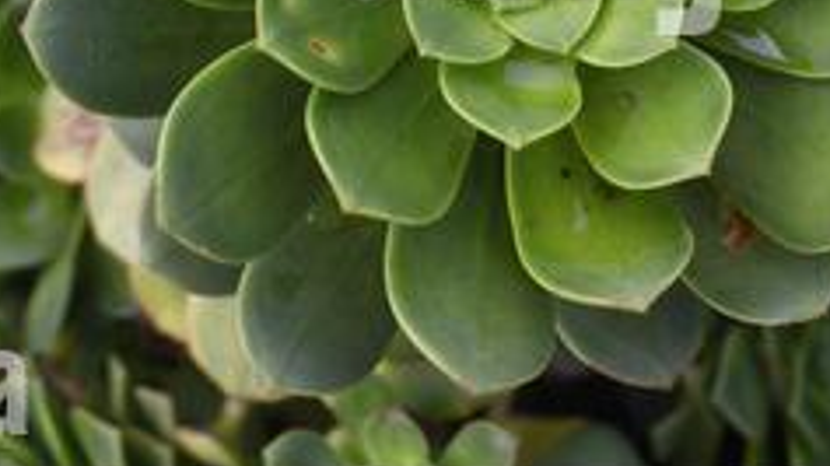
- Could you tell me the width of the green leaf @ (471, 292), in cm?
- ~3.8 cm
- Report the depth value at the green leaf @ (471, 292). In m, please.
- ~0.658 m
